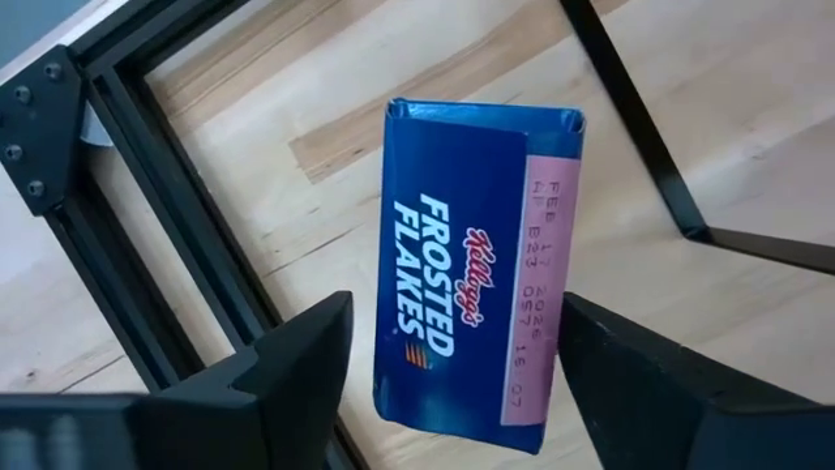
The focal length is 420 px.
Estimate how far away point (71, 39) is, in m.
0.207
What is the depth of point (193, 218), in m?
0.210
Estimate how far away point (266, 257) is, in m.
0.223
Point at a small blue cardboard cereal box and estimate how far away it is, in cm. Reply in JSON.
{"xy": [479, 158], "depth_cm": 8.1}
